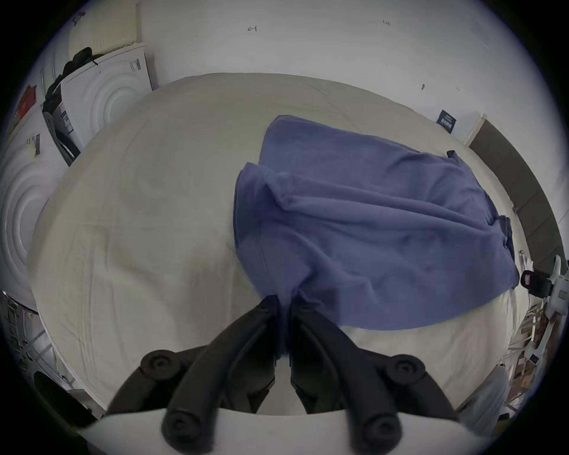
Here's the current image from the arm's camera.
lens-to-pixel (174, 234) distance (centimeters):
13.0
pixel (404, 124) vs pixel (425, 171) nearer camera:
pixel (425, 171)
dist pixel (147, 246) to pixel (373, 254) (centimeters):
21.5
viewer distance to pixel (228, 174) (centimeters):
16.7
